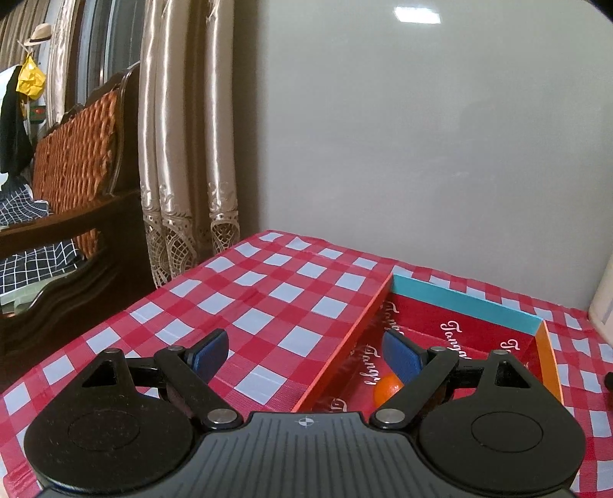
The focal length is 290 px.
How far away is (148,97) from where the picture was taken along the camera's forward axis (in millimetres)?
412

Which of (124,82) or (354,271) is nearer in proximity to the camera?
(354,271)

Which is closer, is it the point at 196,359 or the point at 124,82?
the point at 196,359

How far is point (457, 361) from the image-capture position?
0.086 metres

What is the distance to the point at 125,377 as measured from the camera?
69 mm

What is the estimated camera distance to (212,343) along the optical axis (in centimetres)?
11.7

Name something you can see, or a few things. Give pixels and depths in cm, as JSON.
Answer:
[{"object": "box", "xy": [348, 349], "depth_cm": 19.5}]

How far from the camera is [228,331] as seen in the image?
0.275 meters

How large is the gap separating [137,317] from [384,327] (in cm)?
27.1

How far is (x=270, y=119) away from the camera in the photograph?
497 millimetres

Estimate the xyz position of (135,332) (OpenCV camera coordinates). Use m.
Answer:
(-0.180, 0.072, 0.258)

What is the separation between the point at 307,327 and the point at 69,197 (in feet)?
3.008

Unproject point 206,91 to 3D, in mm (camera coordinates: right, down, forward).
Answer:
(-182, -316, 434)

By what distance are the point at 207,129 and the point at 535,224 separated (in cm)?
58.4

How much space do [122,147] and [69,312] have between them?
1.302 ft

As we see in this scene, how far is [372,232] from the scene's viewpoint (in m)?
0.490

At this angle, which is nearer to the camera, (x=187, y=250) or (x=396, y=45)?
(x=396, y=45)

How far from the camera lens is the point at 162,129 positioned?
42.4cm
